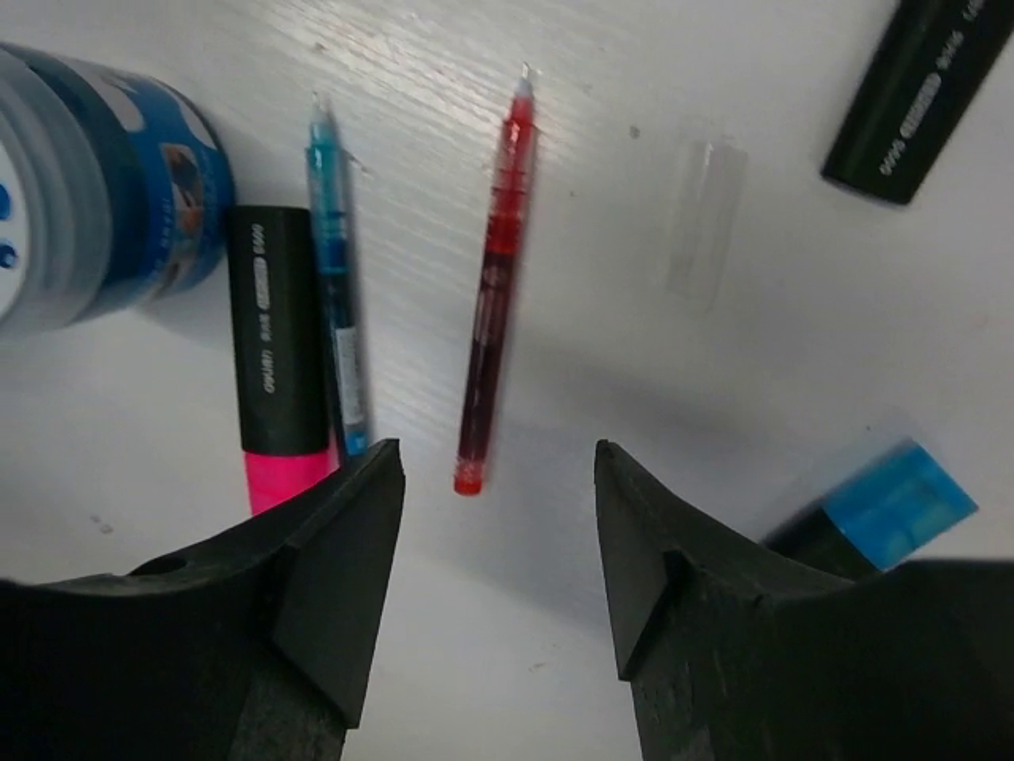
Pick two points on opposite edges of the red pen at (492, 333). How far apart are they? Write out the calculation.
Actual span ≈ 12.4 cm
Edge pixels: (470, 495), (529, 67)
Span in the image = √((529 - 470)² + (495 - 67)²) = 432 px
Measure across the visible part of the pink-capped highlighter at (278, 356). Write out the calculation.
Actual span ≈ 2.7 cm
Edge pixels: (234, 360), (329, 352)
Span in the image = √((329 - 234)² + (360 - 352)²) = 95 px
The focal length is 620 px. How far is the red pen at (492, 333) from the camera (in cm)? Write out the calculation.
Depth = focal length · actual span / span in the image = 620 · 12.4 / 432 = 17.8 cm
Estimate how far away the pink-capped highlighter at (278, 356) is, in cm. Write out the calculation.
Depth = focal length · actual span / span in the image = 620 · 2.7 / 95 = 17.6 cm
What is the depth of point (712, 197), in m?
0.167
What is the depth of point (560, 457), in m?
0.195
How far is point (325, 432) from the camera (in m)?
0.193
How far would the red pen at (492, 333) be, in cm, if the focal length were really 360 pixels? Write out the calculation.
Depth = focal length · actual span / span in the image = 360 · 12.4 / 432 = 10.3 cm
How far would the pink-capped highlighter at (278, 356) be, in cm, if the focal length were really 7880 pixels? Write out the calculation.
Depth = focal length · actual span / span in the image = 7880 · 2.7 / 95 = 224.0 cm
